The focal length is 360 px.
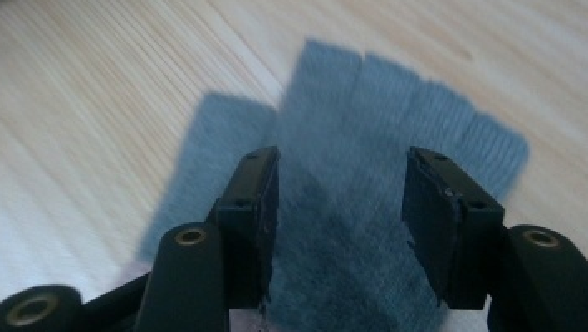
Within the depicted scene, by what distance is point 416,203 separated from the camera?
0.088 m

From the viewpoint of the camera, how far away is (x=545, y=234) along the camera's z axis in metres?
0.064

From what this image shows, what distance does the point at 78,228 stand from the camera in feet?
0.400

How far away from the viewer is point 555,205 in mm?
128

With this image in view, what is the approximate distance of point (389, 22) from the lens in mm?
159

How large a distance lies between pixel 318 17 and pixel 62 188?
122 millimetres

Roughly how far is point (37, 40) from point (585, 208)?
0.735 feet

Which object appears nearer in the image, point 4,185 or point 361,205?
point 361,205

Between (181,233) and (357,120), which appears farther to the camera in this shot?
(357,120)

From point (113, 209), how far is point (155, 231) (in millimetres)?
17

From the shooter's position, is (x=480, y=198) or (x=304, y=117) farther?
(x=304, y=117)

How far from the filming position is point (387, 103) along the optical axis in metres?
0.132

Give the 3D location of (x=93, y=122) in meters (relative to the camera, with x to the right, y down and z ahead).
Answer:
(-0.075, -0.017, 0.137)

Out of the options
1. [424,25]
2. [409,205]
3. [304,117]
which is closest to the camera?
[409,205]

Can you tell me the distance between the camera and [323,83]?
0.476 ft

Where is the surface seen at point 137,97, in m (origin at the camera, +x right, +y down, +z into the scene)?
(-0.061, -0.027, 0.142)

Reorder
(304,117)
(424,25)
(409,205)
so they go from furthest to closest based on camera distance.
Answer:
(424,25)
(304,117)
(409,205)

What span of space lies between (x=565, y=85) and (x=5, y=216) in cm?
21.9

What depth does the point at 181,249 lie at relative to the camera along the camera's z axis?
0.064 metres

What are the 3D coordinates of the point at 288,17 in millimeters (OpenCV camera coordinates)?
(-2, -66, 159)

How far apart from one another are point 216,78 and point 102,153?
51 millimetres

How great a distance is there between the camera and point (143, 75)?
0.146 meters

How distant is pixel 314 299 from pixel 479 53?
12.9 centimetres
